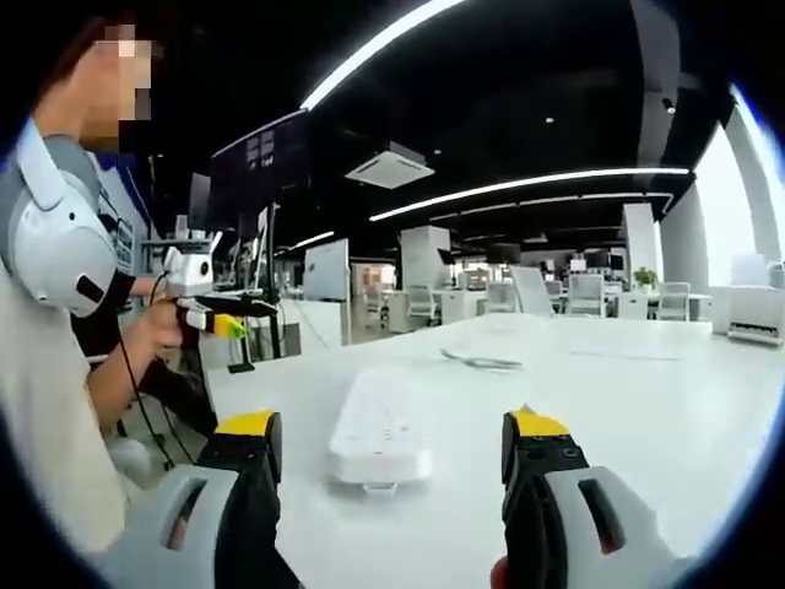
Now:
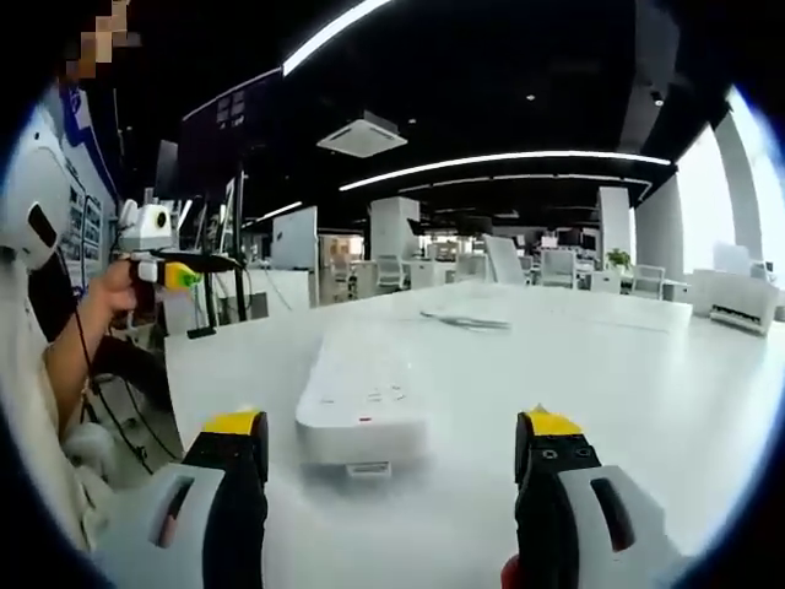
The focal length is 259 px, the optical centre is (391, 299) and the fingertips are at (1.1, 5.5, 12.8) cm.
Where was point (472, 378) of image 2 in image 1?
[478, 419]
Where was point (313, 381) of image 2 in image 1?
[342, 420]
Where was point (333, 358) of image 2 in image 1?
[360, 399]
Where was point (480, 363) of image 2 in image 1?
[487, 405]
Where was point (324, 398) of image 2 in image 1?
[351, 434]
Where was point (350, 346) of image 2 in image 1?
[373, 391]
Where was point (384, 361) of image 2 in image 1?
[404, 402]
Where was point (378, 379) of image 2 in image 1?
[397, 420]
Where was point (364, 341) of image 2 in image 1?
[388, 382]
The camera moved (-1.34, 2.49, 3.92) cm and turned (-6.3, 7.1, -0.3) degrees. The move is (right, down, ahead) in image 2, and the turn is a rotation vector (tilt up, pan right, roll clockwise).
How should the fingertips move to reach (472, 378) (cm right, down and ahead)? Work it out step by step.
In image 1: (478, 419)
Lens distortion: too large to triangulate
Depth ≈ 23.5 cm
Right of the camera ≈ 7.9 cm
Down from the camera ≈ 7.7 cm
From the fingertips = (right, down, depth) − fingertips = (7.9, 7.7, 23.5) − (1.1, 5.5, 12.8) = (6.8, 2.2, 10.7) cm
If I closed now, would that point be between the fingertips? no
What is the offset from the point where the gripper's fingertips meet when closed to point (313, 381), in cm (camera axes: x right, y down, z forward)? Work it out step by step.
In image 1: (342, 420)
Lens distortion: too large to triangulate
Depth ≈ 15.3 cm
Right of the camera ≈ -5.0 cm
Down from the camera ≈ 5.2 cm
From the fingertips = (right, down, depth) − fingertips = (-5.0, 5.2, 15.3) − (1.1, 5.5, 12.8) = (-6.1, -0.3, 2.5) cm
If I closed now, would that point be between the fingertips? no
